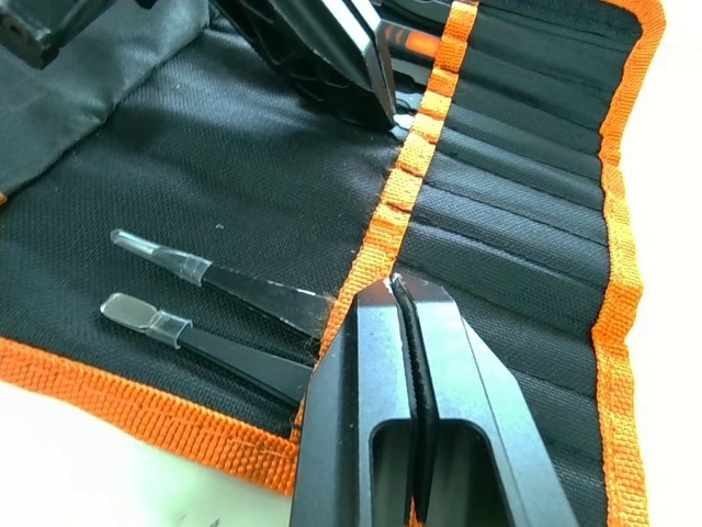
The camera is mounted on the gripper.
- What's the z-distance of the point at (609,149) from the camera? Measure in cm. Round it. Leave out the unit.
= 15
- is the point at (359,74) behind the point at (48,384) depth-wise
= yep
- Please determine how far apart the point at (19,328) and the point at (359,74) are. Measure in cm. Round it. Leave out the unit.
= 10
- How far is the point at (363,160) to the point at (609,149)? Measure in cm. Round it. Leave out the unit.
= 9
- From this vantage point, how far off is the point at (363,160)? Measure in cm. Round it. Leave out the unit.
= 13
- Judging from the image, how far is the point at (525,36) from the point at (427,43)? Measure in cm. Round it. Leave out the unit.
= 4
